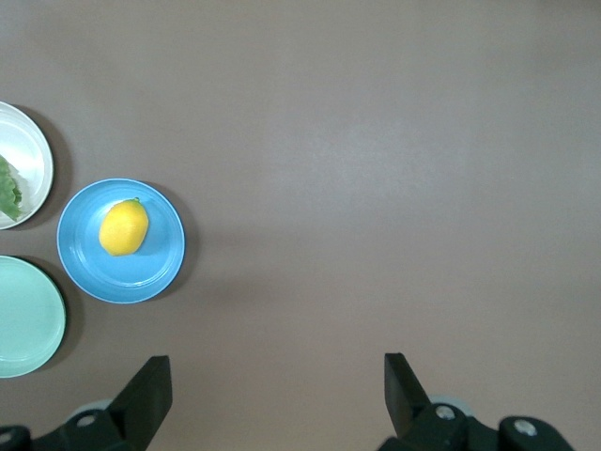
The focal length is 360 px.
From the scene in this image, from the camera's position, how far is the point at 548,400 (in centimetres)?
63.2

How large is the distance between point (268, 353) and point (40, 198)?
440 mm

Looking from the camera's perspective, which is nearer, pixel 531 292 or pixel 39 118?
pixel 39 118

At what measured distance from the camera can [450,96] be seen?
585mm

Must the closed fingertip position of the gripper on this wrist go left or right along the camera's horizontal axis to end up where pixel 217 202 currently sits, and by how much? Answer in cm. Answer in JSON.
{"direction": "left", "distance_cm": 12.8}

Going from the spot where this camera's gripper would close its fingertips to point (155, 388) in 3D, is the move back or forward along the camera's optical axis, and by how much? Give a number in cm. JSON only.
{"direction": "back", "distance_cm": 3.1}

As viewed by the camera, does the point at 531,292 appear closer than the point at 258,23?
No

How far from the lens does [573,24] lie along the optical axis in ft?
1.898

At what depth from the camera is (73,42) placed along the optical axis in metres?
0.565

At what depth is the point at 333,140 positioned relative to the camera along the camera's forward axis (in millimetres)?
587

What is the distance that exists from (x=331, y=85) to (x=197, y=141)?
0.759ft

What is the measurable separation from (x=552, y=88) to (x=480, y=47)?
5.42 inches

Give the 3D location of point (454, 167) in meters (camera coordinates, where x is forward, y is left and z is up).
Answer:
(0.595, -0.250, 0.097)

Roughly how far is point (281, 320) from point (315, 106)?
1.168ft

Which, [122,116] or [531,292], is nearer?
[122,116]

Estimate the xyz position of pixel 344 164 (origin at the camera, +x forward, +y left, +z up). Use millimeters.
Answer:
(591, -67, 101)

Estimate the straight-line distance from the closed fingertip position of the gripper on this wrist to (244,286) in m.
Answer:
0.450

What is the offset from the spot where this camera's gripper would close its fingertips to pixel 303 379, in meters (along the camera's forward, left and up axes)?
(0.455, -0.012, -0.200)

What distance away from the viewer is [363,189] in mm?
594

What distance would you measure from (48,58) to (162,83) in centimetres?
18.2

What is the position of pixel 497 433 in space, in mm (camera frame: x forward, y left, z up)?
(101, -54, -58)

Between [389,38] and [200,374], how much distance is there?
2.076 ft

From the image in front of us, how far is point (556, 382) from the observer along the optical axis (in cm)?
63.0

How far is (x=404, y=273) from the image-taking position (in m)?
0.608

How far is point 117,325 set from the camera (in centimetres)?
60.4
